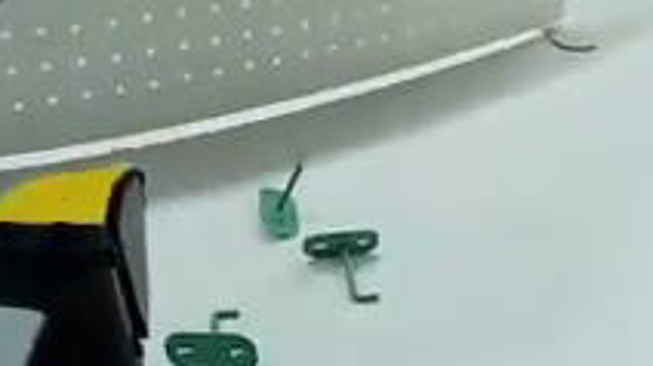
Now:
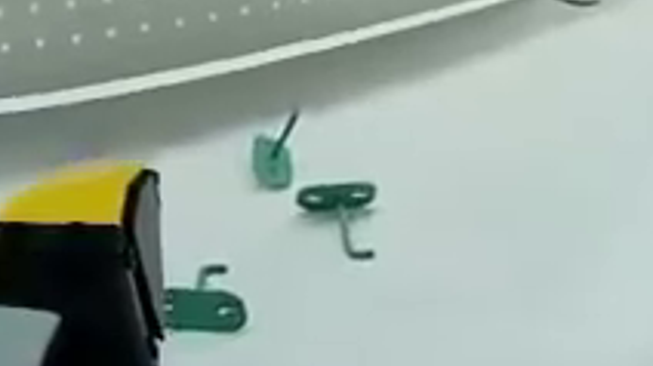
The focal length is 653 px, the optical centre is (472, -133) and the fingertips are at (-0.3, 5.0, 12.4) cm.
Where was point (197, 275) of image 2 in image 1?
[210, 320]
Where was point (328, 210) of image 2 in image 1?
[333, 257]
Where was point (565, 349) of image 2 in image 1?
out of view
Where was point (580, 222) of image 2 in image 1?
[577, 263]
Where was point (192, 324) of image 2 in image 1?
out of view
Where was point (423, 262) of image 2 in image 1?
[426, 306]
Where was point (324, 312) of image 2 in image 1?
[332, 353]
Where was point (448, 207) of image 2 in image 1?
[449, 253]
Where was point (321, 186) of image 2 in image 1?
[326, 234]
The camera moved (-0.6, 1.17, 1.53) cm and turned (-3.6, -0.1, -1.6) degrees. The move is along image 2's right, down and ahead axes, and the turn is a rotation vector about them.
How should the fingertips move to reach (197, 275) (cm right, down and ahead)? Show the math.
Same point in image 1: (210, 320)
Lens distortion: too large to triangulate
Depth ≈ 25.4 cm
Right of the camera ≈ -13.5 cm
Down from the camera ≈ 20.1 cm
From the fingertips = (right, down, depth) − fingertips = (-13.5, 20.1, 25.4) − (-0.3, 5.0, 12.4) = (-13.2, 15.1, 13.0) cm
Would closing now pinch that exact spot? no
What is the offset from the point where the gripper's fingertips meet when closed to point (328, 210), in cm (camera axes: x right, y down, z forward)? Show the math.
Same point in image 1: (333, 257)
Lens distortion: too large to triangulate
Depth ≈ 32.2 cm
Right of the camera ≈ -8.1 cm
Down from the camera ≈ 19.1 cm
From the fingertips = (right, down, depth) − fingertips = (-8.1, 19.1, 32.2) − (-0.3, 5.0, 12.4) = (-7.8, 14.1, 19.8) cm
Would closing now pinch that exact spot? no
